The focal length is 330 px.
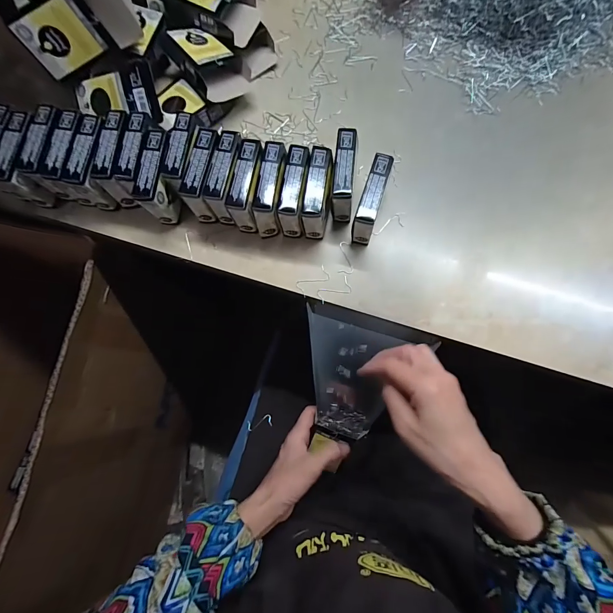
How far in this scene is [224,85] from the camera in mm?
377

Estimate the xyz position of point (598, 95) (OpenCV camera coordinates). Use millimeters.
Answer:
(361, -260, 373)

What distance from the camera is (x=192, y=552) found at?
0.304 m

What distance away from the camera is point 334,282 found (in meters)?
0.349

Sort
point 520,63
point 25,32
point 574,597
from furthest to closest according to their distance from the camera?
point 520,63
point 25,32
point 574,597

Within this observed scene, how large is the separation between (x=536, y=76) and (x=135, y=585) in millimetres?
688

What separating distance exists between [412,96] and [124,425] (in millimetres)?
607

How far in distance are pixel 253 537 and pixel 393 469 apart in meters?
0.250

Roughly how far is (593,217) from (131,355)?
63.2 cm

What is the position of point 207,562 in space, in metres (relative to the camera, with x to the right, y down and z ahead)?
(-0.087, 0.231, 0.307)

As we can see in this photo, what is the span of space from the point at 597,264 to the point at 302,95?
0.387 meters

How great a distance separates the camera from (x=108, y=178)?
32.9cm

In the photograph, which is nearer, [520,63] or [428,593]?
[428,593]

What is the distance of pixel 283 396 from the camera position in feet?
1.793

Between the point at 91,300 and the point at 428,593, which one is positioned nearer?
the point at 428,593

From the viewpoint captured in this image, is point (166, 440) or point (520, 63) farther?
point (166, 440)

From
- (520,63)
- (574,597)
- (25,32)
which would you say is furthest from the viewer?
(520,63)

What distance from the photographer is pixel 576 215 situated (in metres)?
0.346

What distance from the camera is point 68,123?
13.28 inches

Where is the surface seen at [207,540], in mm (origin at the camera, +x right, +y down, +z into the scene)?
(-90, 217, 317)

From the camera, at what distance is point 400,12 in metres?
0.414

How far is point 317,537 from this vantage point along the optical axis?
376mm

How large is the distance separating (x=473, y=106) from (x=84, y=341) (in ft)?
1.796
